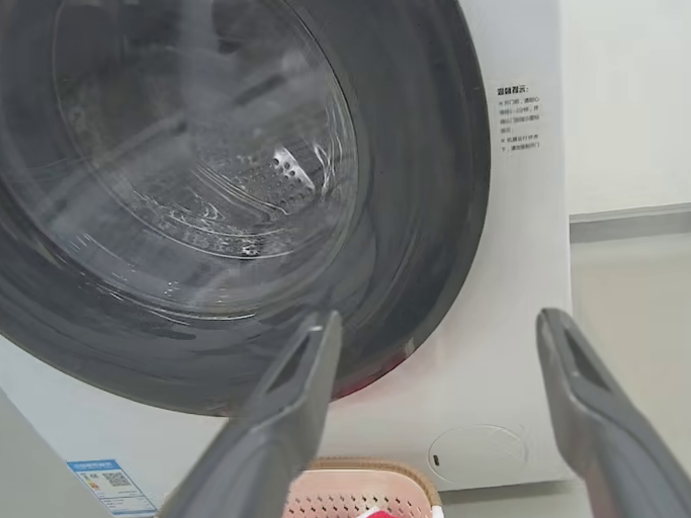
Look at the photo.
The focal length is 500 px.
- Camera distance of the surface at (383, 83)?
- 0.354 m.
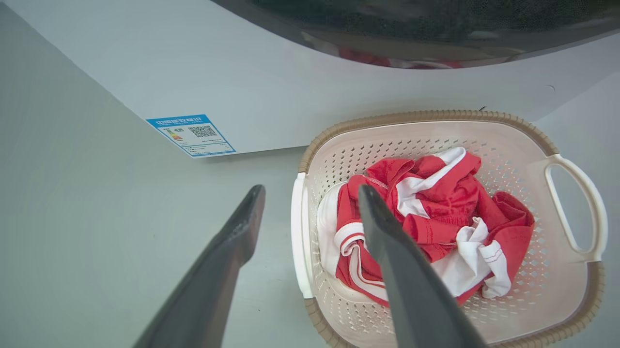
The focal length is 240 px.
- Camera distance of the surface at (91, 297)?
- 0.333 m.
